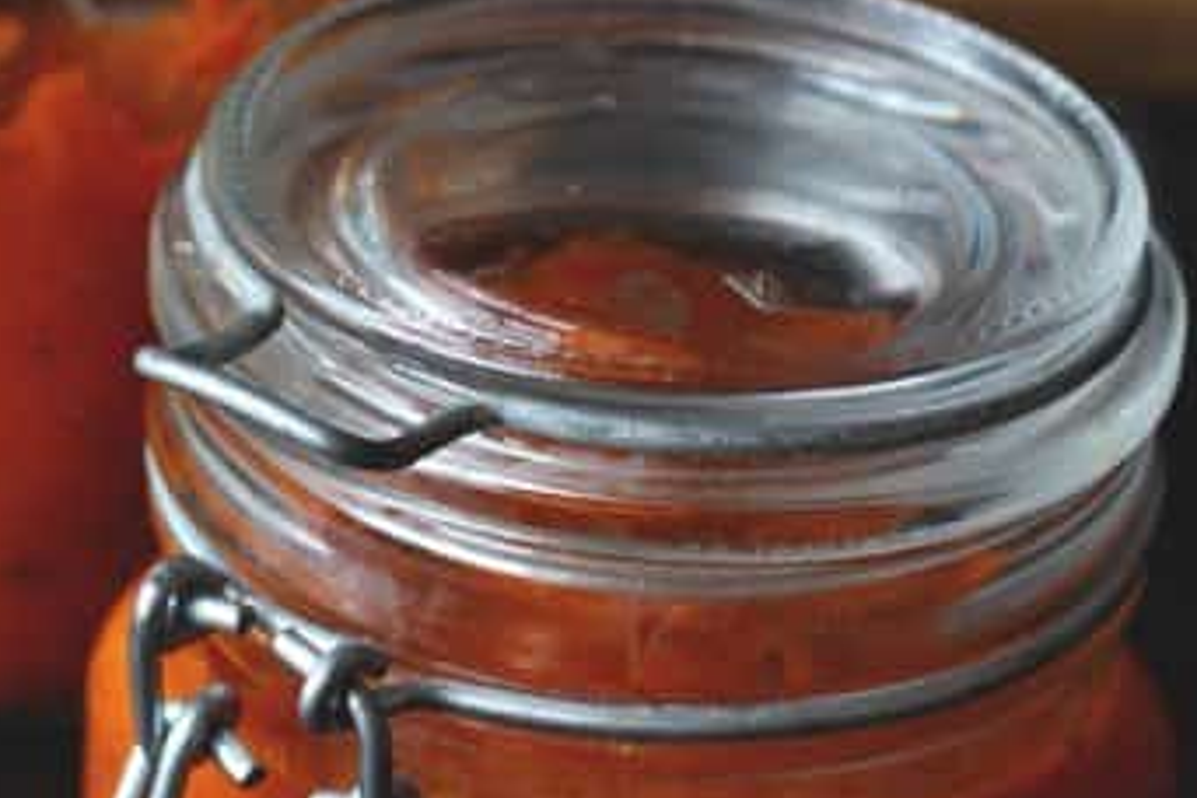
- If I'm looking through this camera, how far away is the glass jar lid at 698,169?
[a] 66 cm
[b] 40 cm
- a
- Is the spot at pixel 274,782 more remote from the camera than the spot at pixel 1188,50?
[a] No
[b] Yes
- a
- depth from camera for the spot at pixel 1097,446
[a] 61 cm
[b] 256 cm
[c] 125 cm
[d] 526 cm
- a
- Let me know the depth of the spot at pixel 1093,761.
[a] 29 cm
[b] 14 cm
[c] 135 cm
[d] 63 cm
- d
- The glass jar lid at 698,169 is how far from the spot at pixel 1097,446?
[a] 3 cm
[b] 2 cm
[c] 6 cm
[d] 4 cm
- c
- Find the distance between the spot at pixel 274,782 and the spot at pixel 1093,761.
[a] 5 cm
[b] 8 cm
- b
